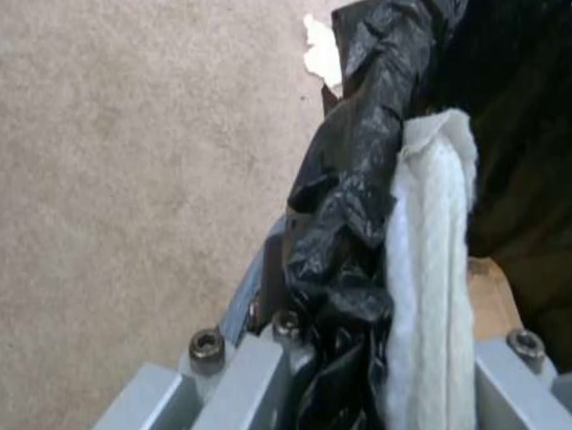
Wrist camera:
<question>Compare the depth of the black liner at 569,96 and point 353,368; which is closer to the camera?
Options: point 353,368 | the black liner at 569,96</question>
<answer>point 353,368</answer>
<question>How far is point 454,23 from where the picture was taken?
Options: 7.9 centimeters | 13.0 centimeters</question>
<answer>13.0 centimeters</answer>
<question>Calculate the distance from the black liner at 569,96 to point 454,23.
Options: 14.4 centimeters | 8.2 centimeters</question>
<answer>8.2 centimeters</answer>
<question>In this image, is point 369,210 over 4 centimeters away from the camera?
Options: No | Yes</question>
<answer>Yes</answer>
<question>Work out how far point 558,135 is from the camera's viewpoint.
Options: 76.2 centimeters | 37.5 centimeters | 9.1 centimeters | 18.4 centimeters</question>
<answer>18.4 centimeters</answer>
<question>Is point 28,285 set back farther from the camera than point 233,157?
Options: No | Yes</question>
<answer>No</answer>
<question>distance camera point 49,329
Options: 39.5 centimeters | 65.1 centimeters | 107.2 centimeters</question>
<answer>39.5 centimeters</answer>
